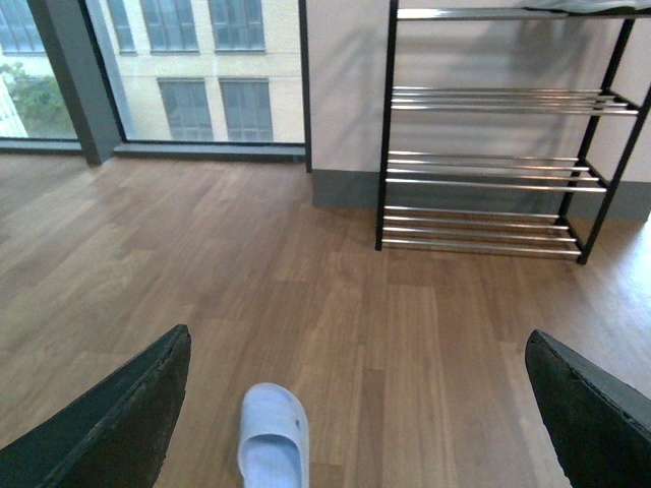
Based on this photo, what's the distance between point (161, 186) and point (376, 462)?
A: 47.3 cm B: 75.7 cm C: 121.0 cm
C
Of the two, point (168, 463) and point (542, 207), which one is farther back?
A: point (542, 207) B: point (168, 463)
A
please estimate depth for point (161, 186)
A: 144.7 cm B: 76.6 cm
A
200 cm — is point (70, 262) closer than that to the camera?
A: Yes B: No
A
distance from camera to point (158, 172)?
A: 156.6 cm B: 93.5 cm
A
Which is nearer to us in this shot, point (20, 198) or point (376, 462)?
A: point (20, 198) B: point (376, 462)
B
